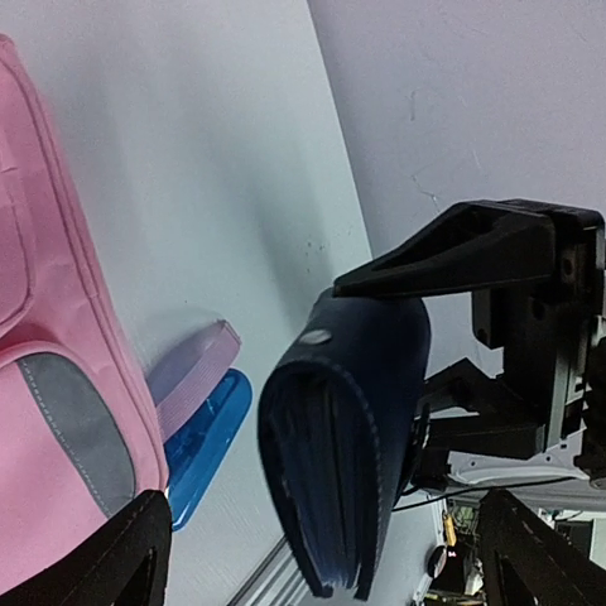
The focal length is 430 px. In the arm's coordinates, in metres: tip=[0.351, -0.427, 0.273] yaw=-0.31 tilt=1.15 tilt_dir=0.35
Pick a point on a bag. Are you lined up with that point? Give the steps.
Bag: pixel (51, 436)
Spot straight below the gripper: (331, 512)
Gap right in the image ≈ -0.004 m
Gap up in the image ≈ -0.002 m
Image right, in the arm's axes = (cos(yaw), sin(yaw)) = (cos(-0.31), sin(-0.31)) = (0.952, -0.305)
Image up, in the arm's axes = (-sin(yaw), cos(yaw)) = (0.305, 0.952)
Move = gap right × image right + gap up × image up = -0.004 × (0.952, -0.305) + (-0.002) × (0.305, 0.952) = (-0.004, -0.001) m
Goal = tip + move = (0.351, -0.427) + (-0.004, -0.001) = (0.347, -0.428) m
Length of the move = √((-0.004)² + (-0.001)²) = 0.004 m
Lined up (within 0.02 m)? 0.004 < 0.02, so yes
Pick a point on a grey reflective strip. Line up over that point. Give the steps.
Grey reflective strip: pixel (70, 403)
Spot straight below the gripper: (331, 512)
Gap right in the image ≈ 0.005 m (as if seen from straight overhead; perspective puts the point's pixel left of the landing spot)
Gap up in the image ≈ 0.013 m
Image right, in the arm's axes = (cos(yaw), sin(yaw)) = (cos(-0.31), sin(-0.31)) = (0.952, -0.305)
Image up, in the arm's axes = (-sin(yaw), cos(yaw)) = (0.305, 0.952)
Move = gap right × image right + gap up × image up = 0.005 × (0.952, -0.305) + 0.013 × (0.305, 0.952) = (0.009, 0.011) m
Goal = tip + move = (0.351, -0.427) + (0.009, 0.011) = (0.360, -0.416) m
Length of the move = √(0.009² + 0.011²) = 0.014 m
Lined up to begin with (within 0.02 m)? 0.014 < 0.02, so yes
